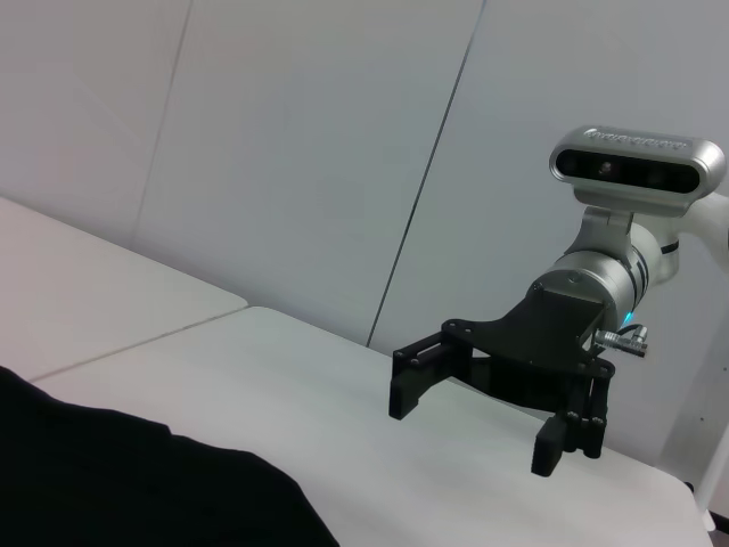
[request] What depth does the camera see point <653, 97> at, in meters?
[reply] ~0.759 meters
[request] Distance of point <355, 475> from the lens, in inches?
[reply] ~22.2 inches
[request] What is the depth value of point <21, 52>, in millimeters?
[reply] ~963 millimeters
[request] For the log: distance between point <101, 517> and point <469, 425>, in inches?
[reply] ~17.1 inches
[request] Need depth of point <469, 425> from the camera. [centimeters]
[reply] ~74.4 centimeters
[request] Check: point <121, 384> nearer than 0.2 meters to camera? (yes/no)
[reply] no
